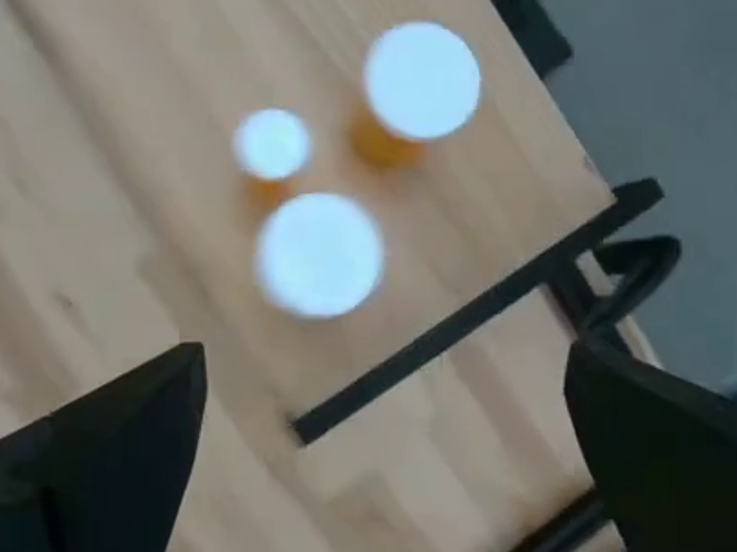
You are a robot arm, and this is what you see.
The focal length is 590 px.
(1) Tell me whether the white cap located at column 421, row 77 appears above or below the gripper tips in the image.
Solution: Above
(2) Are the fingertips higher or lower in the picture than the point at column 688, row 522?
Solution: Higher
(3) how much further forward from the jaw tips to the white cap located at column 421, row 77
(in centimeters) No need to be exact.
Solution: 14 centimeters
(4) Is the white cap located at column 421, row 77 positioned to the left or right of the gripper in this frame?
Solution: Right
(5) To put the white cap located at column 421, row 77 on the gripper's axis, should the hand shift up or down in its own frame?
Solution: Up
